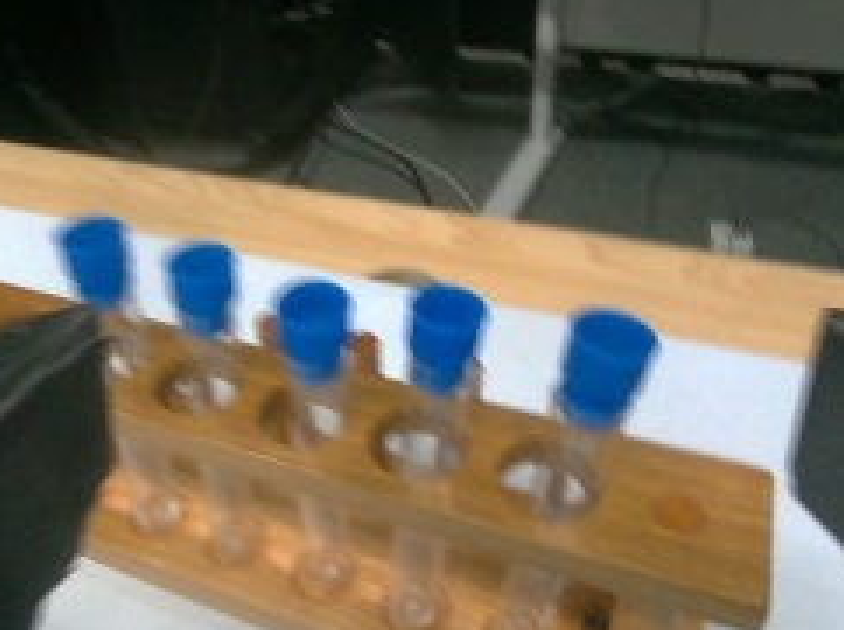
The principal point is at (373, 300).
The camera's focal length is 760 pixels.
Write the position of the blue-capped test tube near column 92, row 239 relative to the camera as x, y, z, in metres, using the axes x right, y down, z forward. (-0.066, -0.014, 0.180)
